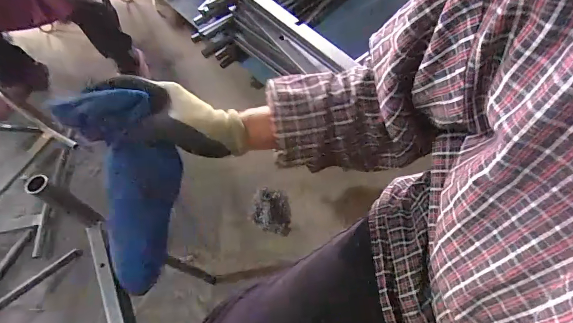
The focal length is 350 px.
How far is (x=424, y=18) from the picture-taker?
0.265m

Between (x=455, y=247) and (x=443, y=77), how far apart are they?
0.138m

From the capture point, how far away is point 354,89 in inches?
15.42

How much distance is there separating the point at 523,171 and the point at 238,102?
135.4 centimetres

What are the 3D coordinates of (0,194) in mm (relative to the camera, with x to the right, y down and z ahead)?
(-845, 97, 1122)

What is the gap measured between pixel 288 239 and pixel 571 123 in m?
0.733

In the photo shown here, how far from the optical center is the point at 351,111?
397mm

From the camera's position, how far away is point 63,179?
3.687 feet

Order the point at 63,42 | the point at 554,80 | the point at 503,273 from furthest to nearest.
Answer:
the point at 63,42 > the point at 503,273 > the point at 554,80

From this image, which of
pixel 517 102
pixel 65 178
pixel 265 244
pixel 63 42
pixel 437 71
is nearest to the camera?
pixel 517 102

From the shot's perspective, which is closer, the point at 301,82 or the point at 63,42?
the point at 301,82

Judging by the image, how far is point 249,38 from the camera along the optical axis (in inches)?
35.86

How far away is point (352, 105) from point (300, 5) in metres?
0.719

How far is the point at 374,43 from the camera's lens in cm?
35.0

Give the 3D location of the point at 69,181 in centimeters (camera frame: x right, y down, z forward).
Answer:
(-66.1, 6.1, 114.3)

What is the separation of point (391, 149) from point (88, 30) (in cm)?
107.9

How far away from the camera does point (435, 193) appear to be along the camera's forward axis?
0.357 m

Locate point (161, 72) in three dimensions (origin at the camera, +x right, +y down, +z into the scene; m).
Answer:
(-0.469, -0.336, 1.377)

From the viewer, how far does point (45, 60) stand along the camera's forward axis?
4.988 feet

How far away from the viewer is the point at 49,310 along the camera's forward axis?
89.2cm

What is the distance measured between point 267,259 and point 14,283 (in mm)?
684

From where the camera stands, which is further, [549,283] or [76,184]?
[76,184]

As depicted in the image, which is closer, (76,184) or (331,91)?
(331,91)
